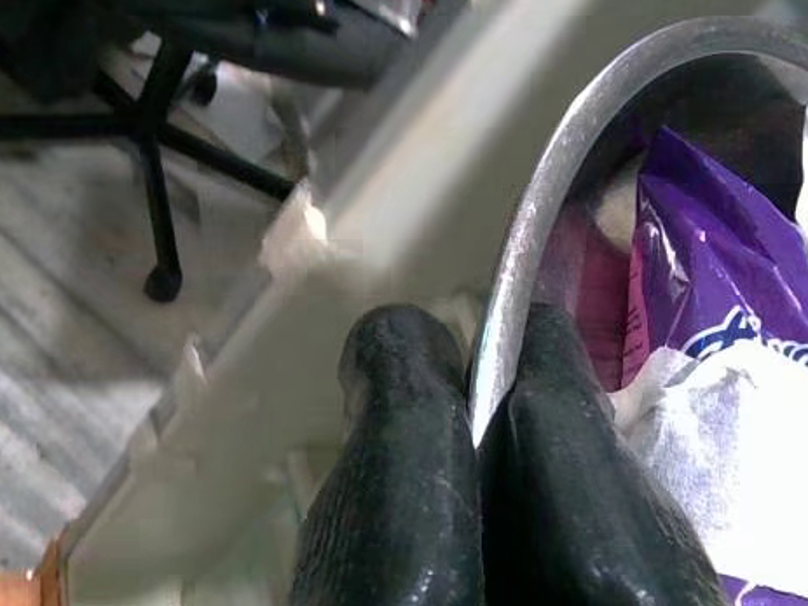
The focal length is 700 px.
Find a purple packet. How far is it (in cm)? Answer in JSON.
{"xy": [719, 275], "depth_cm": 11.0}
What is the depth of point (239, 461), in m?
0.451
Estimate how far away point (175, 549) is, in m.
0.550
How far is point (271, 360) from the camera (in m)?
0.363
